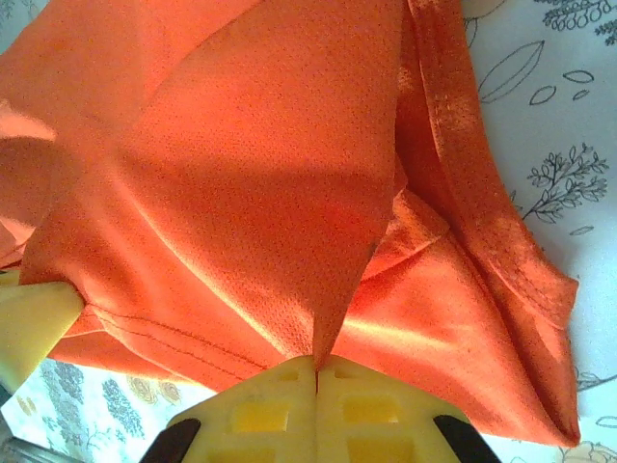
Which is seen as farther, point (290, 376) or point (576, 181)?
point (576, 181)

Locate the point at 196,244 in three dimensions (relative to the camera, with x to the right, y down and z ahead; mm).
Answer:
(-37, 4, 122)

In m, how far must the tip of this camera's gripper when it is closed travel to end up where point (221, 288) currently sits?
0.042

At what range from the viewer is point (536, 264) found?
0.361ft

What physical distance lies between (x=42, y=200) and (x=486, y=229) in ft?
0.713

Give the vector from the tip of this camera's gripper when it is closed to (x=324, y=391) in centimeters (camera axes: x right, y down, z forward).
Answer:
(0.1, -0.5, -2.1)

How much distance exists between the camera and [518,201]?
4.50 inches

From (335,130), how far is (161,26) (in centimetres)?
9.2

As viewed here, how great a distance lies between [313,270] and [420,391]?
42 millimetres

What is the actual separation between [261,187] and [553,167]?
0.086m

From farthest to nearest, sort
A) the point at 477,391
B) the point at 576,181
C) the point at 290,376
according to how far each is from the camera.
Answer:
the point at 477,391 > the point at 576,181 > the point at 290,376

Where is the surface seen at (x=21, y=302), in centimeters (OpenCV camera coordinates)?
(-10.8, 2.7, 13.9)

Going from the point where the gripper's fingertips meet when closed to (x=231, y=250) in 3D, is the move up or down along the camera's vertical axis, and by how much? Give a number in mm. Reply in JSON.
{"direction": "up", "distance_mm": 30}

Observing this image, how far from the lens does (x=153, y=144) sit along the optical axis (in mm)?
135

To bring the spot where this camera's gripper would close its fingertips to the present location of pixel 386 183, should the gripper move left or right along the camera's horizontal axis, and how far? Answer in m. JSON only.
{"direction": "right", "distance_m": 0.021}

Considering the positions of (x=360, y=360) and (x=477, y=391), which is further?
(x=360, y=360)

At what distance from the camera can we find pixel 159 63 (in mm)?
149

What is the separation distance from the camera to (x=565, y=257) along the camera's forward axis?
4.41 inches

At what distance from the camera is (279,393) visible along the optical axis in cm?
7.2

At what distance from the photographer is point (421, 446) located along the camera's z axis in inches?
2.24

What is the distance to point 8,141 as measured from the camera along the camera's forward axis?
0.204m

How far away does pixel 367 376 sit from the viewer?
78mm

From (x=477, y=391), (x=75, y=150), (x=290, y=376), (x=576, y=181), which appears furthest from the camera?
(x=75, y=150)

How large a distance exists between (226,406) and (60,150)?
181 mm

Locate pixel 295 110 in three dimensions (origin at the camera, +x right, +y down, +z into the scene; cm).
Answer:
(-0.5, -3.6, 11.1)

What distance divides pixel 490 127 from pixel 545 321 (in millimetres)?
61

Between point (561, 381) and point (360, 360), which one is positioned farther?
point (360, 360)
